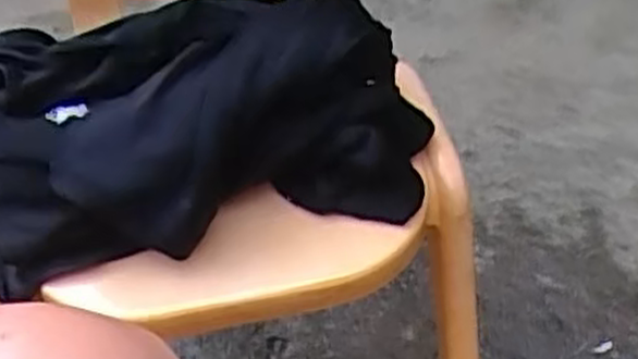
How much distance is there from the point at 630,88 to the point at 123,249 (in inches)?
26.67

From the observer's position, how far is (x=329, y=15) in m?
0.530

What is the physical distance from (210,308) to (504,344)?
395mm

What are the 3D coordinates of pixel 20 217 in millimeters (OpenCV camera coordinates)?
(-181, 23, 525)

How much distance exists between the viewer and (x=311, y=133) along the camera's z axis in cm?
54.3

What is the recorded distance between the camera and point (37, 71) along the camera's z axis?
55.3 centimetres

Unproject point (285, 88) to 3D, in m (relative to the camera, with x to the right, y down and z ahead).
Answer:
(-0.020, -0.054, 0.530)

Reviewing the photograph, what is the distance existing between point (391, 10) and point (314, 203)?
53.0 cm

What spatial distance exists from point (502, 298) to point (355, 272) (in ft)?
1.162

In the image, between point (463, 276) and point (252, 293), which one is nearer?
point (252, 293)

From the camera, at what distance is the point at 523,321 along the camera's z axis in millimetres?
823

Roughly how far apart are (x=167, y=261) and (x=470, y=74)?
607 millimetres

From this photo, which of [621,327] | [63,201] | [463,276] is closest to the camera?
[63,201]

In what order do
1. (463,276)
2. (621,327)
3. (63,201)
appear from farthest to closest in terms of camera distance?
(621,327) → (463,276) → (63,201)

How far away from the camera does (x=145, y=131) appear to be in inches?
20.25

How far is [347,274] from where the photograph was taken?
530mm

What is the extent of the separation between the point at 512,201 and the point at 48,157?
1.763ft

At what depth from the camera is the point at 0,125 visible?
1.787 ft

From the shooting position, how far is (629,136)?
95.9cm

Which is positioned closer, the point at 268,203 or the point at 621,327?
the point at 268,203

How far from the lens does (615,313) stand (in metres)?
0.816

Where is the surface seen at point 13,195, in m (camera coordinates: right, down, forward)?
(-0.185, 0.010, 0.526)
